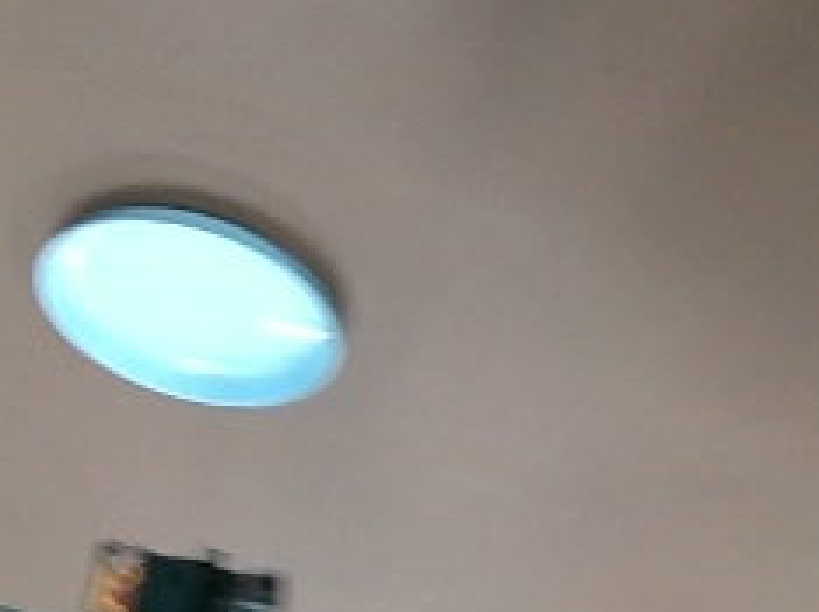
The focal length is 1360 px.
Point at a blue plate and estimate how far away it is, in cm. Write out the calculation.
Location: (183, 306)
Edges: (41, 254), (343, 355)
Size in pixels = sqrt((343 - 41)^2 + (355 - 254)^2) = 318 px
Physical size: about 19.7 cm
Distance = focal length * physical size / size in pixels = 1360 * 19.7 / 318 = 84.3 cm
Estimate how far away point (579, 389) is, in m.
0.901
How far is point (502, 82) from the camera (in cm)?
68.7
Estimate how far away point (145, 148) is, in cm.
76.2
